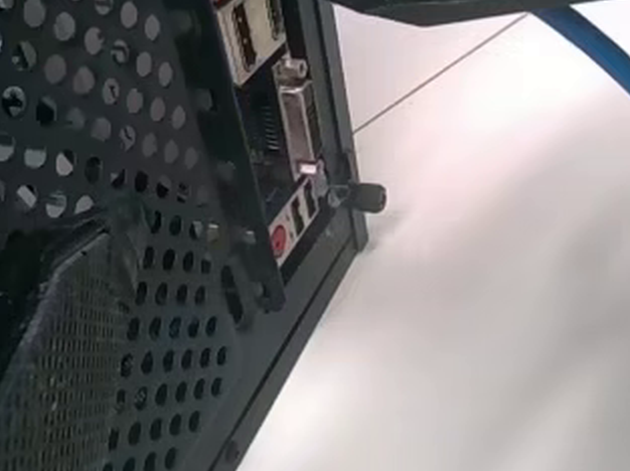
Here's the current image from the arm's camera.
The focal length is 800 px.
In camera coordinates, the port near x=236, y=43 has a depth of 188 millimetres.
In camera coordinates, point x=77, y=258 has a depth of 84 millimetres.
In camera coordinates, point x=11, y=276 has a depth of 82 millimetres.
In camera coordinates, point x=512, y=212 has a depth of 278 millimetres.
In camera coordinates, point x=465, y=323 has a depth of 245 millimetres.
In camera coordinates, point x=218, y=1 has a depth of 179 millimetres.
